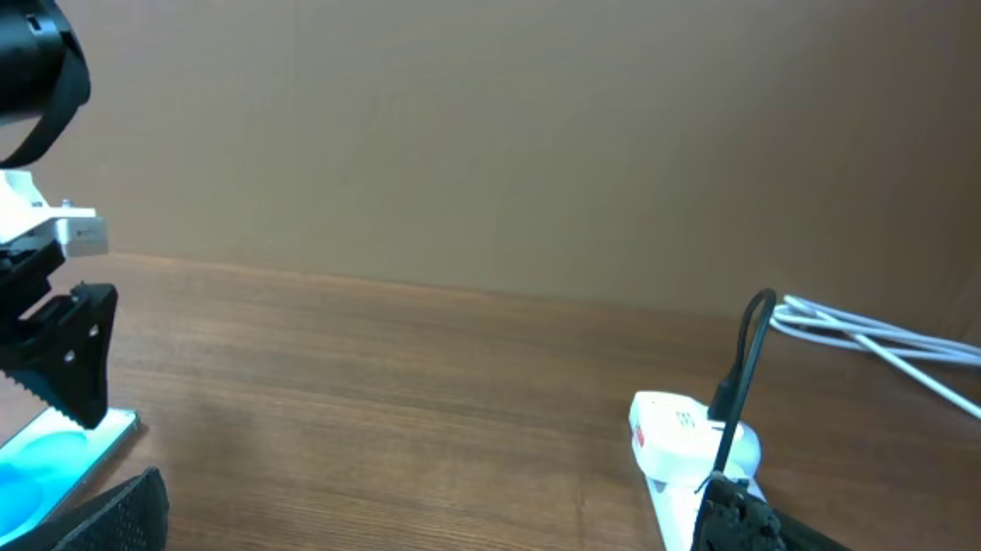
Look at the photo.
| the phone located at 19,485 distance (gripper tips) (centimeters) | 34 |
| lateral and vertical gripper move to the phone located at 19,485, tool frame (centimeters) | 24 to the left; 16 down |
